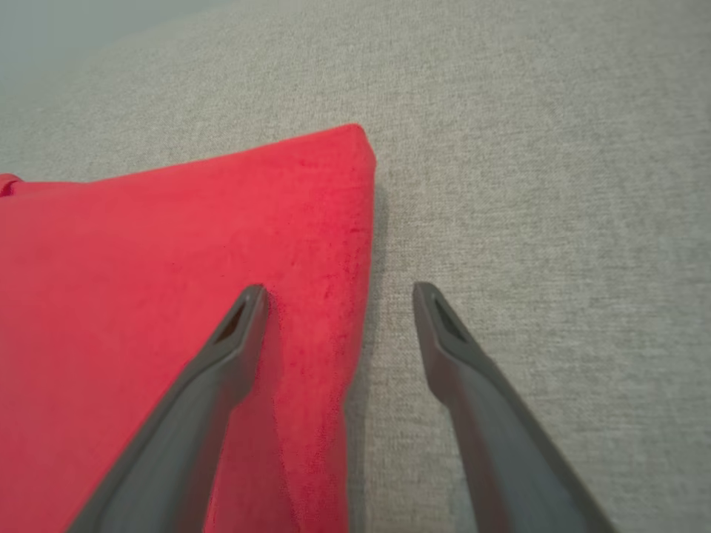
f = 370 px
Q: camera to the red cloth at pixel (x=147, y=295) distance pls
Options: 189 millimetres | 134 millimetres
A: 134 millimetres
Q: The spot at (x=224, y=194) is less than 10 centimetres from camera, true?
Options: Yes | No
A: No
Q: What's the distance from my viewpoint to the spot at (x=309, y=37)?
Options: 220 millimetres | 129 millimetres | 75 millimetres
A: 220 millimetres
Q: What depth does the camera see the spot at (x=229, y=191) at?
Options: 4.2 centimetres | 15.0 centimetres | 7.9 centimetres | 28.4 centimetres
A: 15.0 centimetres
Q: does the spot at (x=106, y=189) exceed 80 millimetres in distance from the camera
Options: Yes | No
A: Yes
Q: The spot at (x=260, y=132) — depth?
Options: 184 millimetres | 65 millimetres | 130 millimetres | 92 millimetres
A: 184 millimetres
